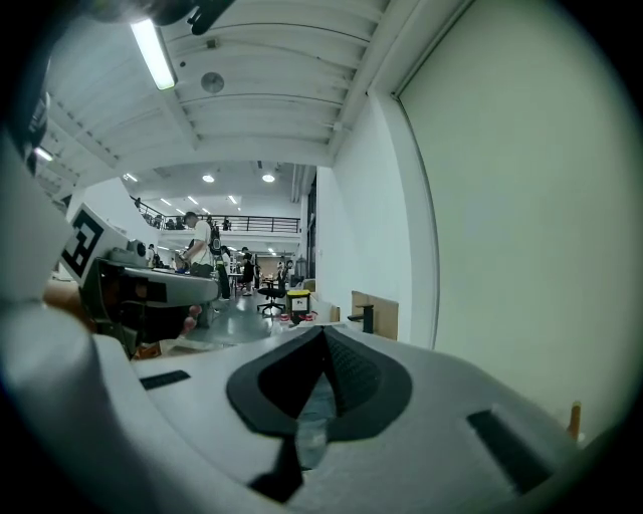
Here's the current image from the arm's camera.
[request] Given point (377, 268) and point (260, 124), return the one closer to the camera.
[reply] Point (377, 268), by the look of it.
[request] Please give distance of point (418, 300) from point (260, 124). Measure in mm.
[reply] Close to 2382 millimetres.
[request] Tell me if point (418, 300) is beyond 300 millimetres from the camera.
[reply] yep
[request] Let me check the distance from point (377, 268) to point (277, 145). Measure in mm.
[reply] My estimate is 2052 millimetres.
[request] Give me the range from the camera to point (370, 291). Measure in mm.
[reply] Point (370, 291) sits about 1035 millimetres away.
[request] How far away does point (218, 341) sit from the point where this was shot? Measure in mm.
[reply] 1526 millimetres or so.
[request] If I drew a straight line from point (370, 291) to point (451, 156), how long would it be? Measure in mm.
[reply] Close to 965 millimetres.
